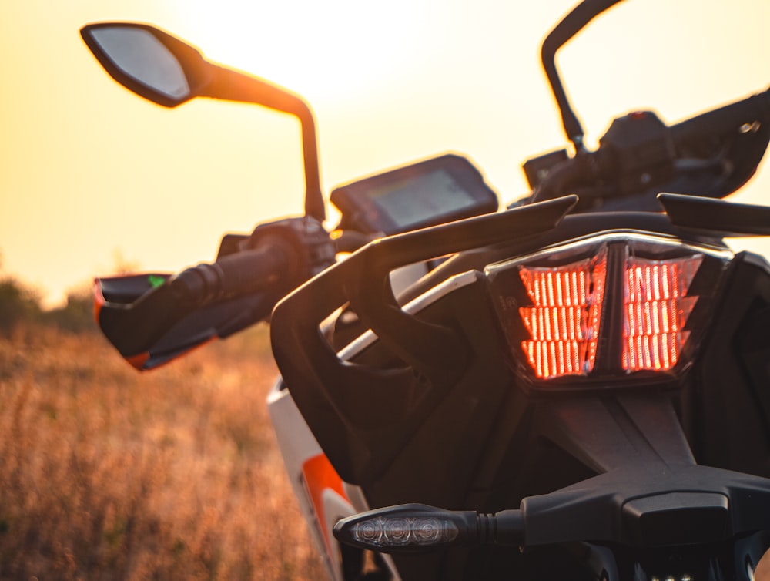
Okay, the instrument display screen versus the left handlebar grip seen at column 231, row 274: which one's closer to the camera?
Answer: The left handlebar grip.
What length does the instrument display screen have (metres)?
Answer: 0.16 meters.
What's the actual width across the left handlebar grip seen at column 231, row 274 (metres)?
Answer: 0.04 meters.
